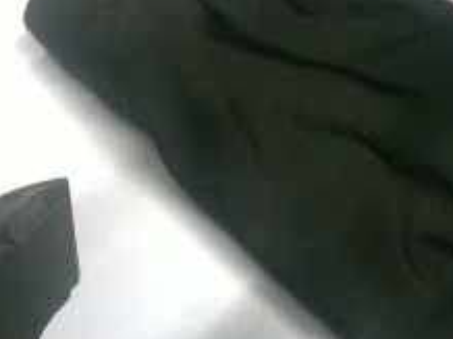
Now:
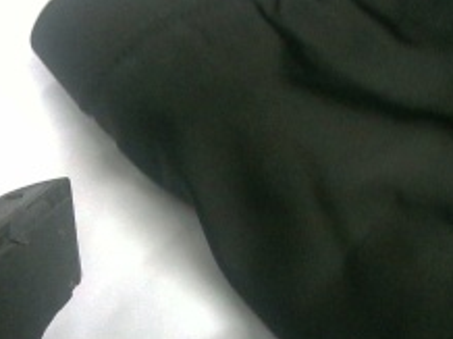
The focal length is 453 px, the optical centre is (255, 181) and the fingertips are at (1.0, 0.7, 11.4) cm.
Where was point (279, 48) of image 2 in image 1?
[206, 18]
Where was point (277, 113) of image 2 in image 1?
[208, 65]
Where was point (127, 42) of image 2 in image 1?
[93, 13]
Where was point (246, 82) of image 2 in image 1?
[183, 41]
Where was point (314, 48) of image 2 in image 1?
[233, 18]
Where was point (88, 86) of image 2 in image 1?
[66, 47]
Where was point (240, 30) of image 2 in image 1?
[176, 4]
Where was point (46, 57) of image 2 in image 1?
[34, 27]
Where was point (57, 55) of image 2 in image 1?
[41, 28]
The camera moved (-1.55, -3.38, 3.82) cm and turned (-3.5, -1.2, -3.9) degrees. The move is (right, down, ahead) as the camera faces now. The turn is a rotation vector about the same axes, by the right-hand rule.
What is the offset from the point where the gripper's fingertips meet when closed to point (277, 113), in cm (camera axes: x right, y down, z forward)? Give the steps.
In image 1: (208, 65)
Lens distortion: small
Corrected for the turn = (208, 65) rotated by (3.5, 1.2, 3.9) degrees = (226, 33)
Shift in y = 33 - 113 = -80 px
Pixels from centre = 33 - 181 = -148 px
Depth = (focal length * move down - pixels from centre * move ahead) / shift = (453 * (-3.38) - (-148) * 3.82) / (-80) = (-1531.14 - (-565.36)) / (-80) = -965.78 / (-80) = 12.1 cm
Right of the camera = (x - centre x) * depth / focal length = (277 - 255) * 12.1 / 453 = 0.6 cm
Down from the camera = (y - centre y) * depth / focal length = (113 - 181) * 12.1 / 453 = -1.8 cm
From the fingertips = (right, down, depth) - fingertips = (0.6, -1.8, 12.1) - (1.0, 0.7, 11.4) = (-0.4, -2.5, 0.7) cm
Would closing now pinch that exact spot? no
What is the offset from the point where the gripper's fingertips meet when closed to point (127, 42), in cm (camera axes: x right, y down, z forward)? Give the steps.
In image 1: (93, 13)
Lens distortion: small
Corrected for the turn = (93, 13) rotated by (3.5, 1.2, 3.9) degrees = (113, -29)
Shift in y = -29 - 42 = -71 px
Pixels from centre = -29 - 181 = -210 px
Depth = (focal length * move down - pixels from centre * move ahead) / shift = (453 * (-3.38) - (-210) * 3.82) / (-71) = (-1531.14 - (-802.2)) / (-71) = -728.94 / (-71) = 10.3 cm
Right of the camera = (x - centre x) * depth / focal length = (127 - 255) * 10.3 / 453 = -2.9 cm
Down from the camera = (y - centre y) * depth / focal length = (42 - 181) * 10.3 / 453 = -3.2 cm
From the fingertips = (right, down, depth) - fingertips = (-2.9, -3.2, 10.3) - (1.0, 0.7, 11.4) = (-3.9, -3.9, -1.1) cm
Would closing now pinch that exact spot? no
